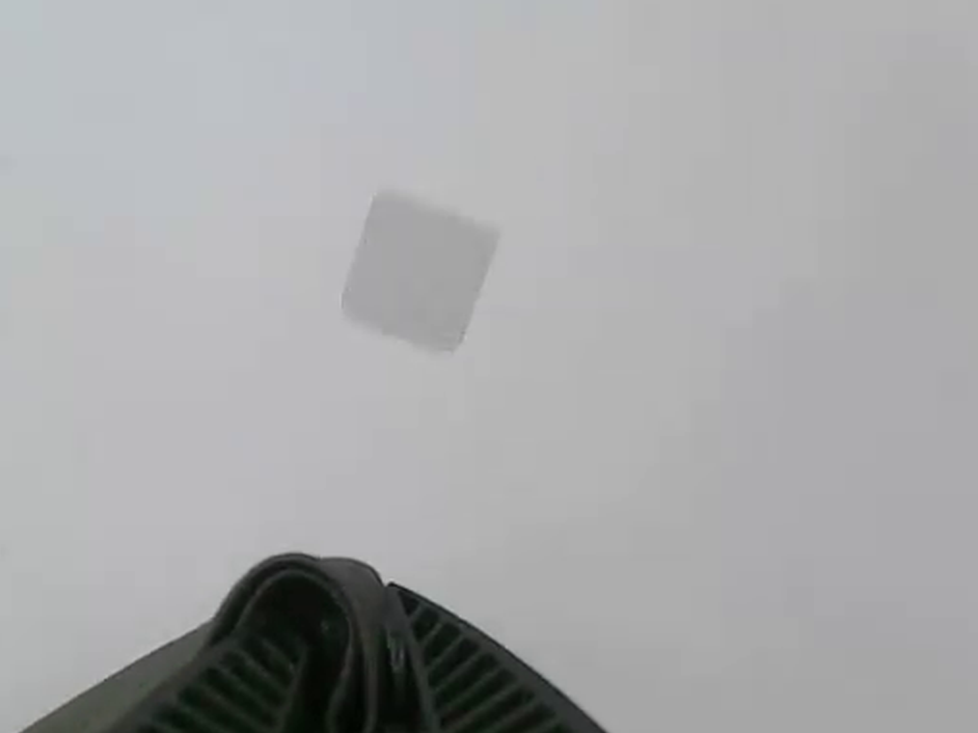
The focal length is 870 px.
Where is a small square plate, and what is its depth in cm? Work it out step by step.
Location: (417, 271)
Edges: (394, 338), (440, 207)
Size in pixels = √((440 − 394)² + (338 − 207)²) = 139 px
Actual size ≈ 6.1 cm
Distance from the camera = focal length × actual size / size in pixels = 870 × 6.1 / 139 = 38.2 cm
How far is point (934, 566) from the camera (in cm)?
44.2
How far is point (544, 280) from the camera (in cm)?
39.0
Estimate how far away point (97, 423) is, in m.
0.406
